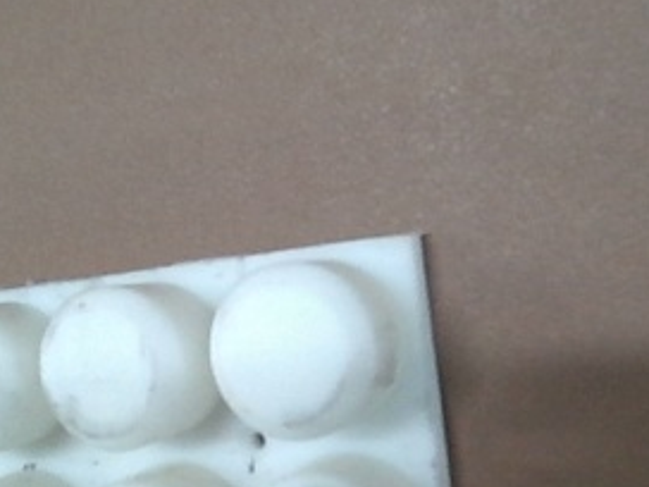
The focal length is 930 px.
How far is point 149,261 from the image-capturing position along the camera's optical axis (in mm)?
168

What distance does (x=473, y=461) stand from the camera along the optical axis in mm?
147

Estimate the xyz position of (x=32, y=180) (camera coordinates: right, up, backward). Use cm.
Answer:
(-5.5, 1.2, -17.6)

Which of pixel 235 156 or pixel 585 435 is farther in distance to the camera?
pixel 235 156

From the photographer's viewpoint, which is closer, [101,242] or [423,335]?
[423,335]

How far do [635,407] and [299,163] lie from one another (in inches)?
2.64

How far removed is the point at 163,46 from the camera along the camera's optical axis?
0.167 m

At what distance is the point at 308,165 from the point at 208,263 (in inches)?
0.93

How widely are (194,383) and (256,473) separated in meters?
0.020

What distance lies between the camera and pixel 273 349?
0.131 metres

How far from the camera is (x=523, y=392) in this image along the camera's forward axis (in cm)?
14.4

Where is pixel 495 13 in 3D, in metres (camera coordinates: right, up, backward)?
(0.027, 0.035, -0.147)

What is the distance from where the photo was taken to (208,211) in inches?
6.44

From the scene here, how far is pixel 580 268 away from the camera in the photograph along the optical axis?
0.142 meters

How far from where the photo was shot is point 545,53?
14.4 centimetres

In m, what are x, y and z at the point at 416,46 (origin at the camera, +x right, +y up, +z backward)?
(0.015, 0.031, -0.151)

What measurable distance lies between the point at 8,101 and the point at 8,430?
6.3 centimetres

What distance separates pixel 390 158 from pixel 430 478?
0.170 feet

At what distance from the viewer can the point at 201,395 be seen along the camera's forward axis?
0.146 meters

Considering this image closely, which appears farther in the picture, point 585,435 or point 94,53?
point 94,53
